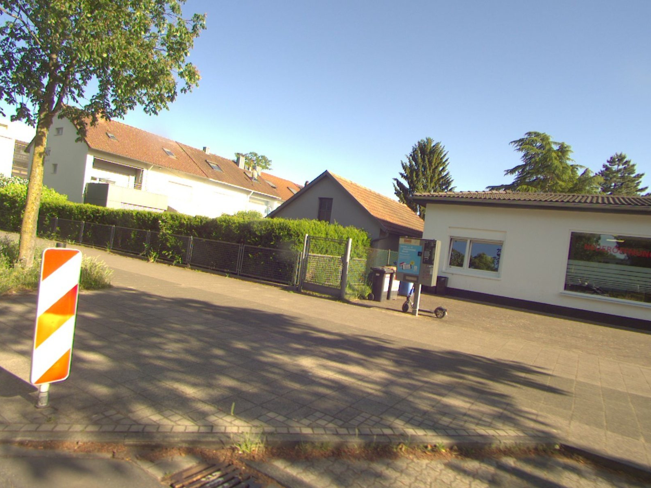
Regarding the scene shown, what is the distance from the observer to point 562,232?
12247 mm

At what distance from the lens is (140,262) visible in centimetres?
1487

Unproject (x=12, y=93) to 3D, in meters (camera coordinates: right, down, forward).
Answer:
(-7.22, -3.33, 9.56)

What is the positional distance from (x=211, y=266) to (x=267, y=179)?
3641 centimetres

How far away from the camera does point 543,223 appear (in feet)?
41.1

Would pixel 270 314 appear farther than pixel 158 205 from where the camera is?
No

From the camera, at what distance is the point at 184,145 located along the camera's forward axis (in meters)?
39.4

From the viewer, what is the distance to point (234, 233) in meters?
13.3

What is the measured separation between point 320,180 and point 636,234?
11.2 meters

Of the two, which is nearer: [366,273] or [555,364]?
[555,364]

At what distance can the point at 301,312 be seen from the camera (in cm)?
835

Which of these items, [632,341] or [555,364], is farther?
[632,341]

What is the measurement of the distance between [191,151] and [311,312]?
1374 inches

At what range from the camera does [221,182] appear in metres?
36.4

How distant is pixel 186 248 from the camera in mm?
14578

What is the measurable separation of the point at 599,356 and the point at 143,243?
15.2 metres

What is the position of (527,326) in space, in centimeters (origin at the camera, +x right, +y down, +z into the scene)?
(494, 195, 967)

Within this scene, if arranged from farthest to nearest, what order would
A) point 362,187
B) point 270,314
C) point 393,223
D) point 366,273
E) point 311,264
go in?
1. point 362,187
2. point 393,223
3. point 366,273
4. point 311,264
5. point 270,314

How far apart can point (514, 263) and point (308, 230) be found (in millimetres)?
6802

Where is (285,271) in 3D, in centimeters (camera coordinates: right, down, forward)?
(-117, 78, 1189)

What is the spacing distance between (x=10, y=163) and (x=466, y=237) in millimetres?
56343

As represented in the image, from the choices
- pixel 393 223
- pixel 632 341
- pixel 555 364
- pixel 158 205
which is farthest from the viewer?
pixel 158 205

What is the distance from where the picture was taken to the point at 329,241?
11075 mm
